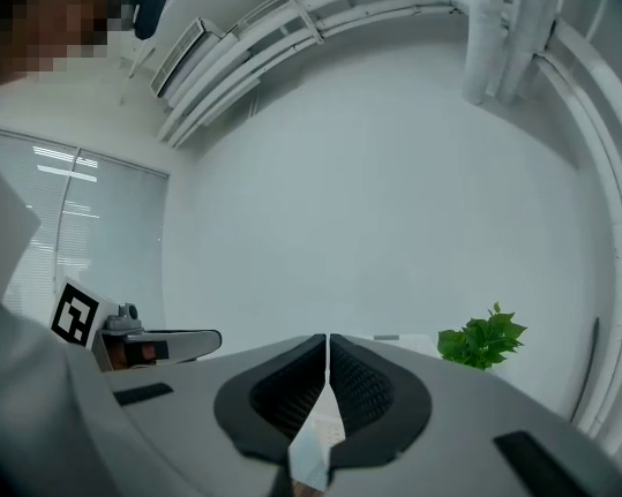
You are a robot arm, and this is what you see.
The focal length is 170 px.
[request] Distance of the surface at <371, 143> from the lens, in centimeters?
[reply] It's about 79.1 cm away.
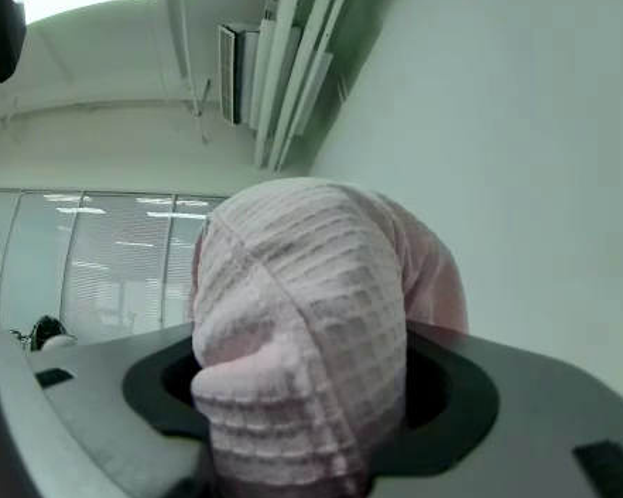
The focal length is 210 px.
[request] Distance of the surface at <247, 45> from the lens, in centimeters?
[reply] It's about 98.6 cm away.
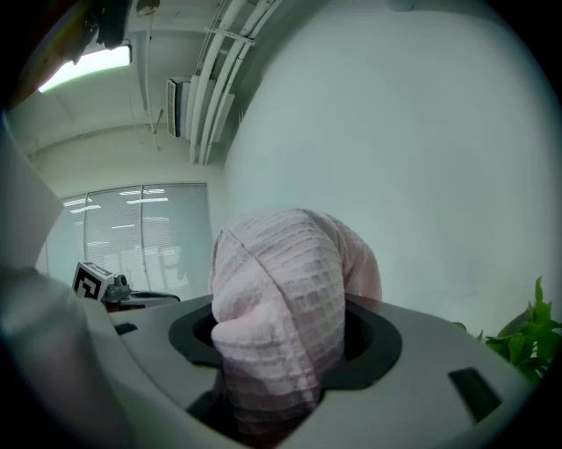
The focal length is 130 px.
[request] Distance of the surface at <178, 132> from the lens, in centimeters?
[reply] It's about 136.8 cm away.
